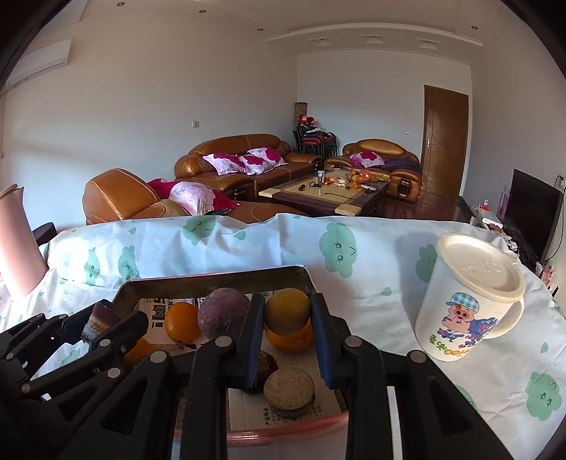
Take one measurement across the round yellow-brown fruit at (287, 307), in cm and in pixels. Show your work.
True size: about 2.6 cm
Opposite edges: (287, 288), (287, 335)
Apparent size = 335 - 288 = 47 px
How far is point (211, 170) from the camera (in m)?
2.258
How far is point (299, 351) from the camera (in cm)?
16.5
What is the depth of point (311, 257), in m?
0.241
